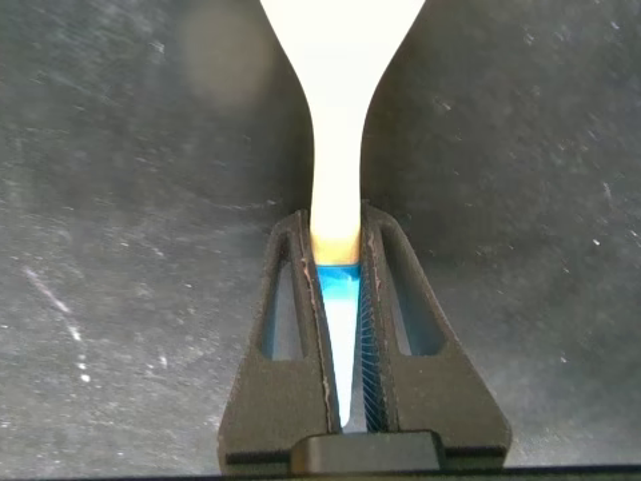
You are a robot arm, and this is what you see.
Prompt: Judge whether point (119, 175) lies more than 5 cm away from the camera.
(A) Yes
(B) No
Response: (A)

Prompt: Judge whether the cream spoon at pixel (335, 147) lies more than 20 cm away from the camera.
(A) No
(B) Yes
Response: (A)

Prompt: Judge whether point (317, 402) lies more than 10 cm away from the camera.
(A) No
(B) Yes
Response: (A)

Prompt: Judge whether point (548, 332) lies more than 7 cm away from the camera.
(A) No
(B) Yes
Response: (B)

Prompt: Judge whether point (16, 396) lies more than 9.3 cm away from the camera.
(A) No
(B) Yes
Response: (B)

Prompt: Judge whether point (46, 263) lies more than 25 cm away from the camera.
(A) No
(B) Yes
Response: (A)

